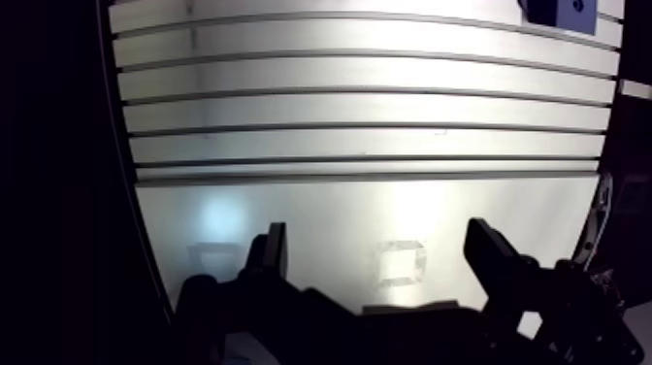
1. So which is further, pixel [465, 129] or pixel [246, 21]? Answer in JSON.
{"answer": "pixel [465, 129]"}
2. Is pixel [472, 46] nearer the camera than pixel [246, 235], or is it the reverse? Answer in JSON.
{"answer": "pixel [472, 46]"}
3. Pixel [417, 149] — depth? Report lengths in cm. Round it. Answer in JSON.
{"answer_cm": 52}
